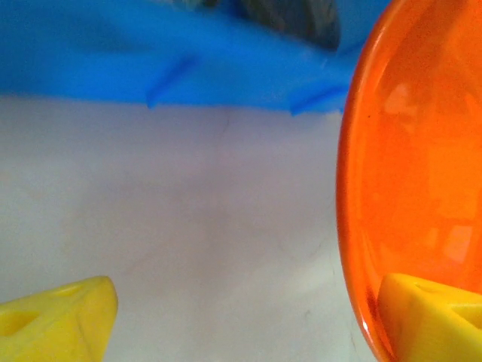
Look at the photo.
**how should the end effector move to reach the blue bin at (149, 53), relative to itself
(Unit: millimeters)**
42 to the left, 66 up and 71 forward

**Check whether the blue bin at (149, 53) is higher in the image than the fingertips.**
yes

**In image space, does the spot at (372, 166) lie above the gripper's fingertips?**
yes

